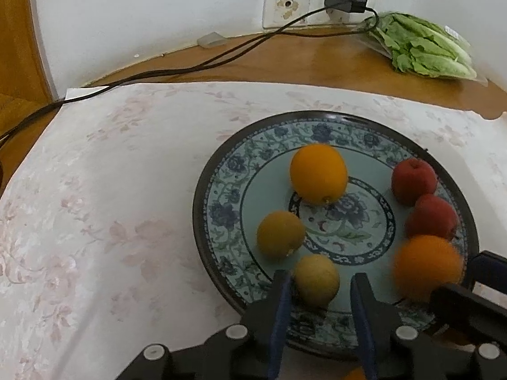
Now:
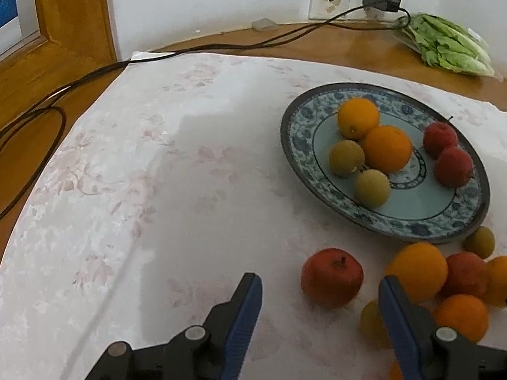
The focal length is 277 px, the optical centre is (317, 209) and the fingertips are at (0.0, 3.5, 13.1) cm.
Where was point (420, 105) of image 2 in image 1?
[388, 132]
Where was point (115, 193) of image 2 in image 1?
[35, 284]
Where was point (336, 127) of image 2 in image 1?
[275, 179]
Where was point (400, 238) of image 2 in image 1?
[349, 353]
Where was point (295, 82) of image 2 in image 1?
[234, 113]
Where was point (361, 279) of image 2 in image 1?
out of view
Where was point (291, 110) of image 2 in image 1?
[212, 166]
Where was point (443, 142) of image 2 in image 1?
[417, 188]
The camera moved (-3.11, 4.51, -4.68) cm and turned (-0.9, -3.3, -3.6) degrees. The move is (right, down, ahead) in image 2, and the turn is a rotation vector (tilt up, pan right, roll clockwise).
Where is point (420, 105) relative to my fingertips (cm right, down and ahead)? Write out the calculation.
In image 1: (388, 132)
Lens distortion: too large to triangulate
Depth ~ 25.3 cm
Right of the camera ~ 10.4 cm
Down from the camera ~ -10.6 cm
From the fingertips = (right, down, depth) - fingertips = (10.4, -10.6, 25.3) - (0.0, 3.5, 13.1) = (10.4, -14.1, 12.2) cm
If I closed now, would that point be between the fingertips? no
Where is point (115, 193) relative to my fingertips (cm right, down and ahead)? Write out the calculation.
In image 1: (35, 284)
Lens distortion: too large to triangulate
Depth ~ 15.3 cm
Right of the camera ~ -13.9 cm
Down from the camera ~ -1.1 cm
From the fingertips = (right, down, depth) - fingertips = (-13.9, -1.1, 15.3) - (0.0, 3.5, 13.1) = (-13.9, -4.6, 2.2) cm
If I closed now, would that point be between the fingertips? no
